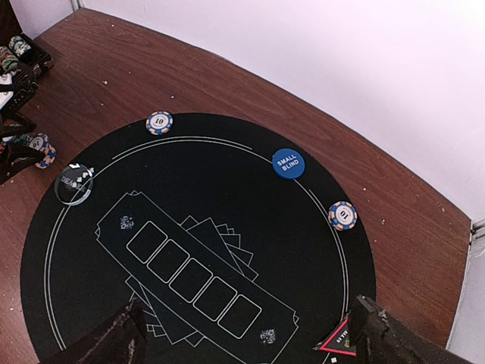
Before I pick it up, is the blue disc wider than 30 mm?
Yes.
